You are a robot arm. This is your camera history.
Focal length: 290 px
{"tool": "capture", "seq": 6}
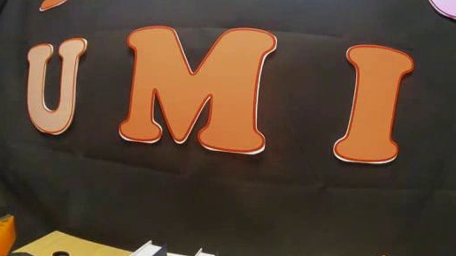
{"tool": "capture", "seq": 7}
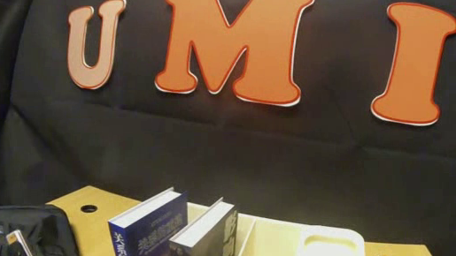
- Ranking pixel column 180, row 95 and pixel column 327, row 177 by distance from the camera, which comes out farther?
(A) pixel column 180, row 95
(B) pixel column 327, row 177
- (A) pixel column 180, row 95
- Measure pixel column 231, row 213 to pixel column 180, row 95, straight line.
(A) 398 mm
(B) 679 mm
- (A) 398 mm
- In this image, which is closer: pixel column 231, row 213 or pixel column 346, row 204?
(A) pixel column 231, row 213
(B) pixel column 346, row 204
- (A) pixel column 231, row 213
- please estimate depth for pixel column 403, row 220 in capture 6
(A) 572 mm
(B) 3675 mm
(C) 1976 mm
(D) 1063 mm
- (A) 572 mm
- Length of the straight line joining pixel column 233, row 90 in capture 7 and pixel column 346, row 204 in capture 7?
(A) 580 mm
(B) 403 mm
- (B) 403 mm
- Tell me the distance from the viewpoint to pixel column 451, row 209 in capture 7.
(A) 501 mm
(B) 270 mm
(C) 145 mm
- (A) 501 mm
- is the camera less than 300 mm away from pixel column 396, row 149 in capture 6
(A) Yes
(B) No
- (B) No
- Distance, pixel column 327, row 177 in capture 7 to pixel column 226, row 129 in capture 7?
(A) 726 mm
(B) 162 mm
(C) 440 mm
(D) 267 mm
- (D) 267 mm
